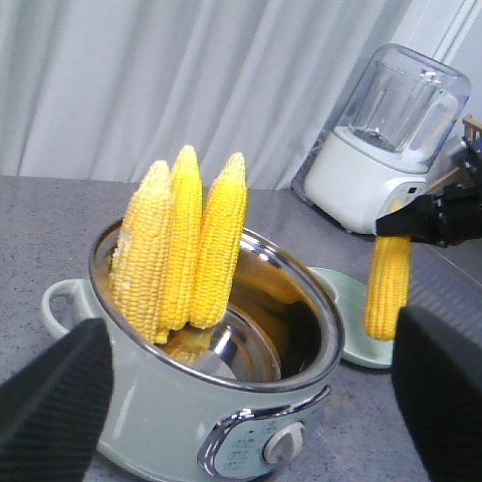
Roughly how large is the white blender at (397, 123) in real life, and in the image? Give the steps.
True span ≈ 36.4 cm
Edge pixels: (342, 225), (433, 59)
Span in pixels = √((433 − 342)² + (225 − 59)²) = 189 px
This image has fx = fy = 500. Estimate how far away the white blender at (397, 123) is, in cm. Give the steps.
Distance from the camera = focal length × true span / span in pixels = 500 × 36.4 / 189 = 96.3 cm
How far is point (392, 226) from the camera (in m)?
0.616
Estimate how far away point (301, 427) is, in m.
0.390
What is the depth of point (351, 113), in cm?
104.2
